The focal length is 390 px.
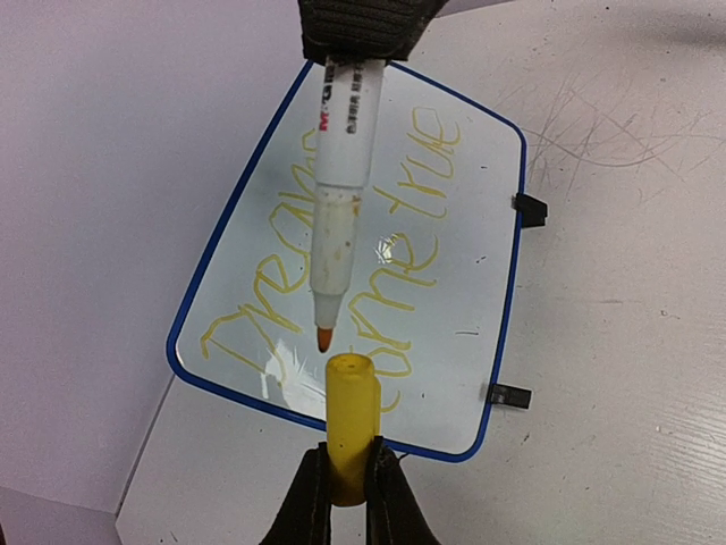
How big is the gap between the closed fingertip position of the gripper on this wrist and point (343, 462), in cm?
1.4

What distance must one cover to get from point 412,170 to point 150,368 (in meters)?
0.568

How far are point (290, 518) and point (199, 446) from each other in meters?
0.491

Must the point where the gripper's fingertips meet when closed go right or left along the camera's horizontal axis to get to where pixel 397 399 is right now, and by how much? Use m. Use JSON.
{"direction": "right", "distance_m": 0.027}

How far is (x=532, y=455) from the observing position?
23.2 cm

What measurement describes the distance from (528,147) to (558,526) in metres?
0.344

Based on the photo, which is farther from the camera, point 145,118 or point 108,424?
point 108,424

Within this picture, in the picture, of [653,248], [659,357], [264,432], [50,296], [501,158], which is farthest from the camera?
[50,296]

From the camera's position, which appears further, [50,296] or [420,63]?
[420,63]

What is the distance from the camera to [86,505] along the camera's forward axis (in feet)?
1.729

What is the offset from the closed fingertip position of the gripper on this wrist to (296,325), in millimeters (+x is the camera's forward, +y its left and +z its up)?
(134, 34, 16)

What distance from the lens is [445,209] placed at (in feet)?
0.932

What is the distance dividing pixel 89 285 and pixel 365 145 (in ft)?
1.991

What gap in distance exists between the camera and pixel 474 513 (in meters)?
0.233

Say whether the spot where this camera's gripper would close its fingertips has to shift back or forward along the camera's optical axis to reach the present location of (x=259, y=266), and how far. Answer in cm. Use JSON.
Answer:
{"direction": "forward", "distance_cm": 13.7}

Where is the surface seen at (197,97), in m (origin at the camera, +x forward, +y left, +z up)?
(0.563, 0.257, 0.278)

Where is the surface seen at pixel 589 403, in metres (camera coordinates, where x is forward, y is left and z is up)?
(0.224, -0.164, -0.096)

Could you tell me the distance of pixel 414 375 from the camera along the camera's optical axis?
0.240m

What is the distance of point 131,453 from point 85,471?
4.00 inches

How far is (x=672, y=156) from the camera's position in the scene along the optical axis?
25.0 cm

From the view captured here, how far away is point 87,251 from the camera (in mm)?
496

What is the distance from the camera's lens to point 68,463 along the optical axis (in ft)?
1.647

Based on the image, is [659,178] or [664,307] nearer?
[664,307]

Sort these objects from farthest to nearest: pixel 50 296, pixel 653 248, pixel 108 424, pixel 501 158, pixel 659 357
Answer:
1. pixel 108 424
2. pixel 50 296
3. pixel 501 158
4. pixel 653 248
5. pixel 659 357

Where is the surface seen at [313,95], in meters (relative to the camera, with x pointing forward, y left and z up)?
(0.280, 0.031, 0.131)

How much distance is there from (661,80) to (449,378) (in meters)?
0.371

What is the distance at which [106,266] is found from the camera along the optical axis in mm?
521
